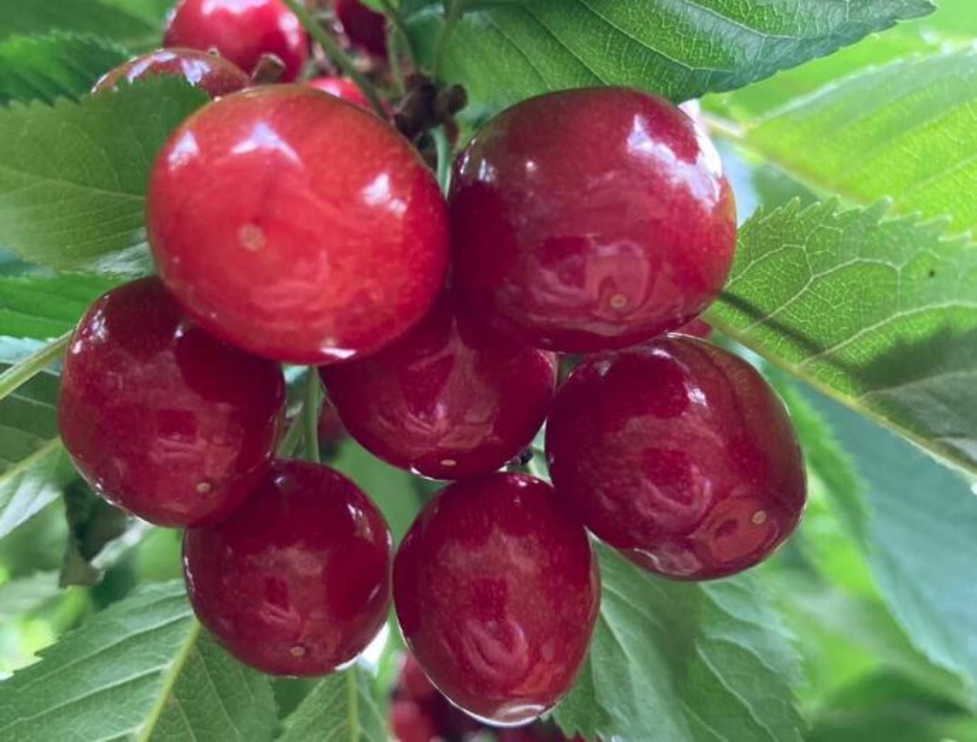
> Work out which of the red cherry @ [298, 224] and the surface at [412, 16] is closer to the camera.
the red cherry @ [298, 224]
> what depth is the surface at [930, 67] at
23.2 centimeters
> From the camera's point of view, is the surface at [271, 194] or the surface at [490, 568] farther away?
the surface at [490, 568]
